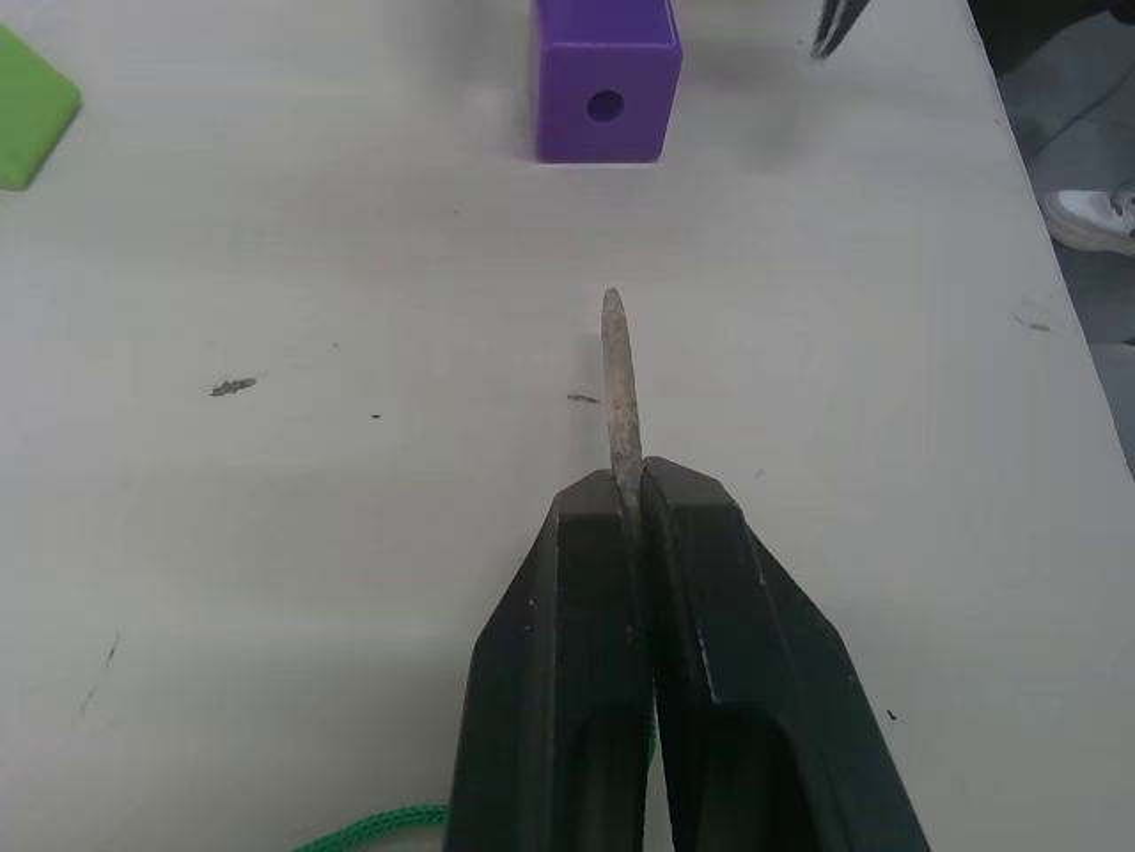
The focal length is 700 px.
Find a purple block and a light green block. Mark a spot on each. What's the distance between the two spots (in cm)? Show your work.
Purple block: pixel (609, 54), depth ≈ 13.0 cm
Light green block: pixel (41, 102), depth ≈ 14.3 cm
Gap in the image plane ≈ 11.6 cm
Depth gap = 14.3 − 13.0 = 1.3 cm
Distance = √(gap in the image plane² + depth gap²) = √(11.6² + 1.3²) = 11.7 cm
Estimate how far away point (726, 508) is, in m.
0.078
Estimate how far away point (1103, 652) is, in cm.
10.8
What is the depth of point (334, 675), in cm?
9.8
